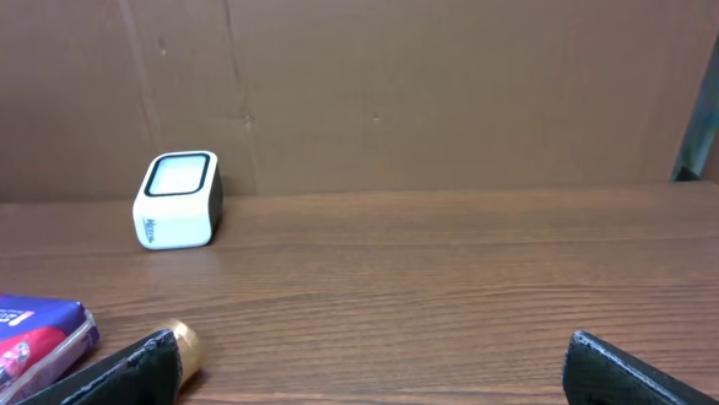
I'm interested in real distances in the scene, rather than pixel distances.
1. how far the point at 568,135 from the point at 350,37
36.1 centimetres
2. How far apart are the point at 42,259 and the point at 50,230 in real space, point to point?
9.1 centimetres
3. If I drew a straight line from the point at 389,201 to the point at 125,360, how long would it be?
53.6 centimetres
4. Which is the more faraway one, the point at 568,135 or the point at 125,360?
The point at 568,135
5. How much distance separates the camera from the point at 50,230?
56.5 centimetres
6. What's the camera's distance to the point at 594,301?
37.7 centimetres
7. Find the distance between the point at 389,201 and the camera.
60.4 centimetres
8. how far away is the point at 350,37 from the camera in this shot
55.2 centimetres
